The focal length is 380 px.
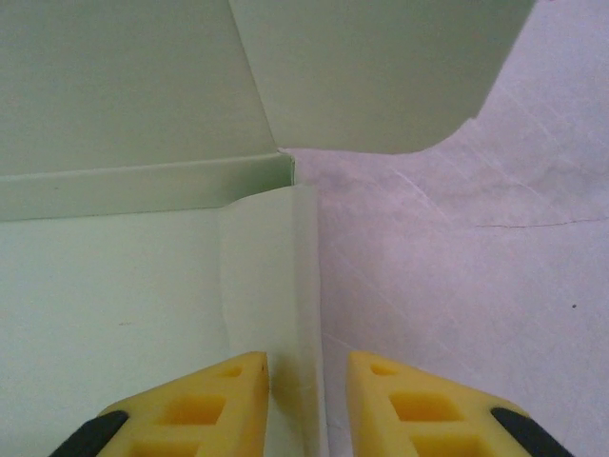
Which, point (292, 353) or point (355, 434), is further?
point (292, 353)

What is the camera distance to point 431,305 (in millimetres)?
125

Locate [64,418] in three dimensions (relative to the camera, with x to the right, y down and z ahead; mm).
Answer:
(-87, 70, 137)

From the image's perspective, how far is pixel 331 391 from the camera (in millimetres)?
128

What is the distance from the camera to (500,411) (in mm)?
62

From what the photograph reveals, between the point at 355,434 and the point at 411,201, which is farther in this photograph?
the point at 411,201

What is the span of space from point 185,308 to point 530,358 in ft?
0.388

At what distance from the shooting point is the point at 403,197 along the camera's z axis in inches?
5.00

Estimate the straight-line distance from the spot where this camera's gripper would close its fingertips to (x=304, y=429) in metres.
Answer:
0.022

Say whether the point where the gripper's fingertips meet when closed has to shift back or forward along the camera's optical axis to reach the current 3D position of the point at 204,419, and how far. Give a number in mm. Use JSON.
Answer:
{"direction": "back", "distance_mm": 19}

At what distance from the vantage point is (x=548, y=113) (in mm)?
123

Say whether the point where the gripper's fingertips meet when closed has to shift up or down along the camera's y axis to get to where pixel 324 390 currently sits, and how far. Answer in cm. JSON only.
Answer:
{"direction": "down", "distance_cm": 2.0}

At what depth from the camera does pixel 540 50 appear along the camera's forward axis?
0.406 feet

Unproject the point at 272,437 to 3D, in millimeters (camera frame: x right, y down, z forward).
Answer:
(-8, 61, 110)

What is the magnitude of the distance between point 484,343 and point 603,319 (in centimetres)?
3.8

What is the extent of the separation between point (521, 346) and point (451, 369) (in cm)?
2.4

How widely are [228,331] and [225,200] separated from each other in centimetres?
4.6

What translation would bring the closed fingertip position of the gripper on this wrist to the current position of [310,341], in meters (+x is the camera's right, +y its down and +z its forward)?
(0.001, -0.005, 0.009)

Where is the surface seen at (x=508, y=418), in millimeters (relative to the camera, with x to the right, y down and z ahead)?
(34, 31, 61)

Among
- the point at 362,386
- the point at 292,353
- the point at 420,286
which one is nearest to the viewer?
the point at 362,386

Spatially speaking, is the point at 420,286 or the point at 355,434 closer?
the point at 355,434

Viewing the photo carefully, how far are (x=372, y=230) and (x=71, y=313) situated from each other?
11.4 centimetres

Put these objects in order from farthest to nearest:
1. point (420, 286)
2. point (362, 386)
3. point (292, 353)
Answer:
point (420, 286), point (292, 353), point (362, 386)

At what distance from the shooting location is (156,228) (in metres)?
0.136

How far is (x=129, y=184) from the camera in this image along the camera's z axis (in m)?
0.112

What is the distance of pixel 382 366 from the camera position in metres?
0.081
